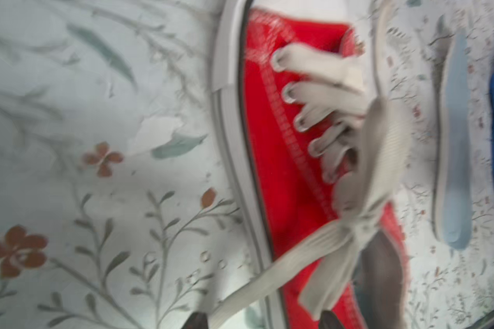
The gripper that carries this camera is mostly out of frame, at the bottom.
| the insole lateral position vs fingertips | right by 0.218 metres |
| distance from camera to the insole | 0.304 metres |
